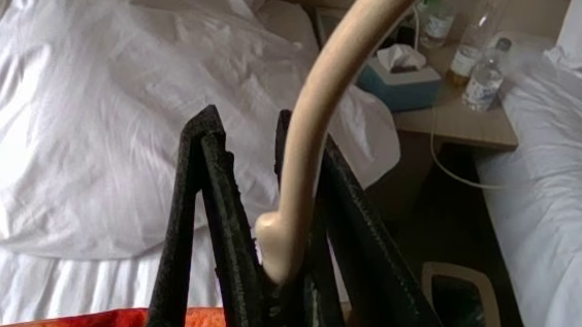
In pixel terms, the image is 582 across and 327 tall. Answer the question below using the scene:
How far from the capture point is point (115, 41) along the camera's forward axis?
985mm

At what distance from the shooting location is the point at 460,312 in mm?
1531

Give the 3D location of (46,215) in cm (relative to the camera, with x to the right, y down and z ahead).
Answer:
(-36.7, 7.8, 96.6)

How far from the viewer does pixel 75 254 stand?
1010 mm

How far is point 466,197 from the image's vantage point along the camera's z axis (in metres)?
1.882

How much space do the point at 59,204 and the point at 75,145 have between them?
0.307 feet

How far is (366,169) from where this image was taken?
1.222 metres

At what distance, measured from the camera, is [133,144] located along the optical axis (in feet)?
3.199

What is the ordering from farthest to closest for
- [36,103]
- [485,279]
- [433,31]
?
[433,31], [485,279], [36,103]

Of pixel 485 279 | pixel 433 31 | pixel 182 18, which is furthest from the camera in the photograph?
pixel 433 31

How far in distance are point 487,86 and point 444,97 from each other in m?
0.105

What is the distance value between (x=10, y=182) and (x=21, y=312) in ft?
0.627

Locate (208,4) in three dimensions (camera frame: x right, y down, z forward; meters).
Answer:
(-0.158, -0.300, 1.248)

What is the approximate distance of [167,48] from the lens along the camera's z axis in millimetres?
1025

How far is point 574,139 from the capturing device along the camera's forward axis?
1577 millimetres

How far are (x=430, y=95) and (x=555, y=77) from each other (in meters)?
0.348

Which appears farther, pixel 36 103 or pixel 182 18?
pixel 182 18

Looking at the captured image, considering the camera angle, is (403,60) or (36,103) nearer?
(36,103)

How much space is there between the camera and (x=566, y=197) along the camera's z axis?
4.737ft

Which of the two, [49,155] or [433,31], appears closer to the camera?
[49,155]

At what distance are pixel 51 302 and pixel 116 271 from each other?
112 millimetres

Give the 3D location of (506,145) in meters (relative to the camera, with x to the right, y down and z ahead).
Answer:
(0.500, -0.042, 1.649)

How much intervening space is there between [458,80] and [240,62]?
84.9 centimetres
